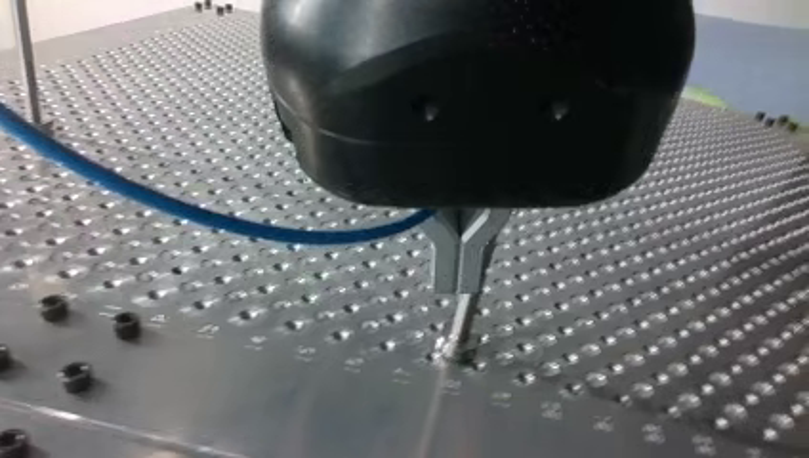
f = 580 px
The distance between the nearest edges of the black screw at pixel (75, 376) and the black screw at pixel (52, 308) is 3 centimetres.
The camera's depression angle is 28°.
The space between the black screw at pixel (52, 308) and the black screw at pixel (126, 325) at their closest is 2 centimetres.
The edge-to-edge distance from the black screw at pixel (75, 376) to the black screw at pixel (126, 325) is 2 centimetres.
